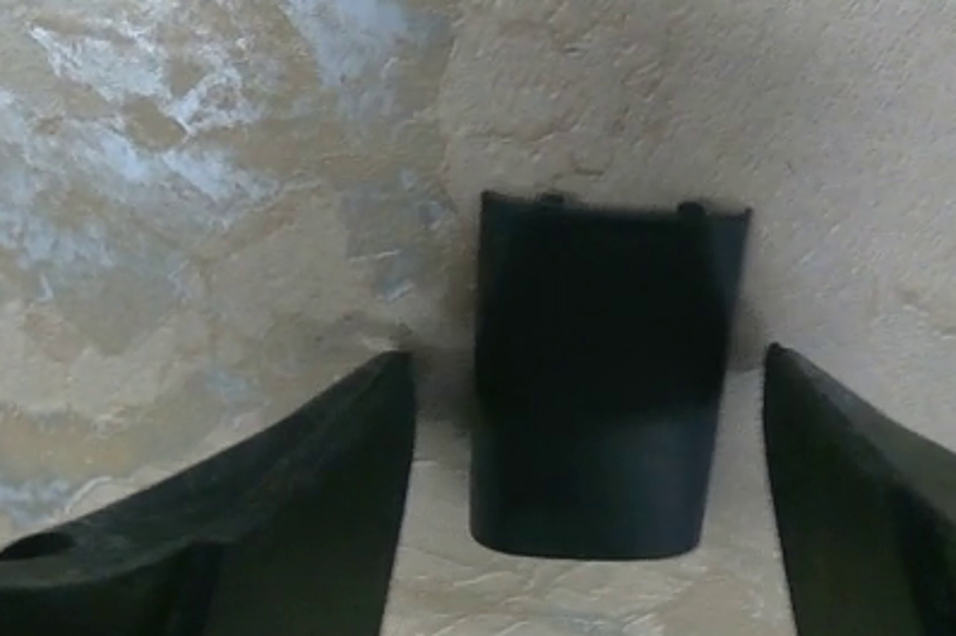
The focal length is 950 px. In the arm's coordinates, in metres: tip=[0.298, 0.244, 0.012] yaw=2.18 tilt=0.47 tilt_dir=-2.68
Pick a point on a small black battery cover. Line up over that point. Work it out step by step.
Small black battery cover: pixel (599, 433)
Where the gripper would land: (581, 368)
Offset right in the picture ≈ 0.001 m
Offset up in the picture ≈ -0.008 m
Picture right, in the arm's axes = (cos(yaw), sin(yaw)) = (cos(2.18), sin(2.18)) = (-0.572, 0.820)
Picture up, in the arm's axes = (-sin(yaw), cos(yaw)) = (-0.820, -0.572)
Move = offset right × picture right + offset up × picture up = 0.001 × (-0.572, 0.820) + (-0.008) × (-0.820, -0.572) = (0.006, 0.005) m
Goal = tip + move = (0.298, 0.244) + (0.006, 0.005) = (0.304, 0.249) m
Distance to move = √(0.006² + 0.005²) = 0.008 m
Lined up before the move (within 0.02 m)? 0.008 < 0.02, so yes
